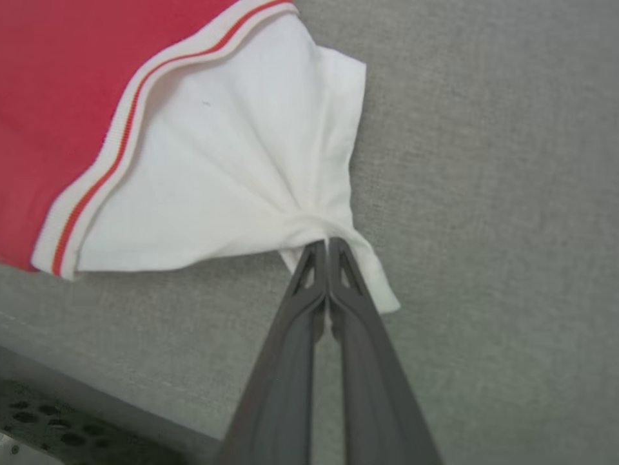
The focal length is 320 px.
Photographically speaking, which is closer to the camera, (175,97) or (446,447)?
(446,447)

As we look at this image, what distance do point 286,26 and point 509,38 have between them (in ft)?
0.395

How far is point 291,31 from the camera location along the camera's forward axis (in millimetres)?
148

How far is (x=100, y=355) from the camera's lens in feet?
0.475

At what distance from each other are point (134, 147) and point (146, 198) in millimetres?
25

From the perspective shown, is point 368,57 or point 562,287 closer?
point 562,287

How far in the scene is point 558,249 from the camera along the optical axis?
0.452 feet

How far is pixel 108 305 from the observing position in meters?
0.143

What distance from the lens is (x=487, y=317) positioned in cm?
13.3

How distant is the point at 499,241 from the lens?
0.139m

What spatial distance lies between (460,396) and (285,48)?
0.170 m

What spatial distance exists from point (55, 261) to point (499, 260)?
198 millimetres

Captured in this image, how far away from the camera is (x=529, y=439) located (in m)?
0.125

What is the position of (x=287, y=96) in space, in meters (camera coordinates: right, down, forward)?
(-0.010, -0.061, 0.142)

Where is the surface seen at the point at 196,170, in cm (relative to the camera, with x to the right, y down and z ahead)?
(-5.1, -2.8, 14.5)

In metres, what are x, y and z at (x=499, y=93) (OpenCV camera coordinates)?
(0.096, -0.070, 0.154)

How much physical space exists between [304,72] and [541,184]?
123 mm

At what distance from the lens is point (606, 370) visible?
12.8cm

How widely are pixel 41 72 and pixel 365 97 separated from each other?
0.526ft

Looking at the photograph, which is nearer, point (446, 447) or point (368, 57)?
point (446, 447)

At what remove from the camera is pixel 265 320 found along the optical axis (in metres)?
0.138
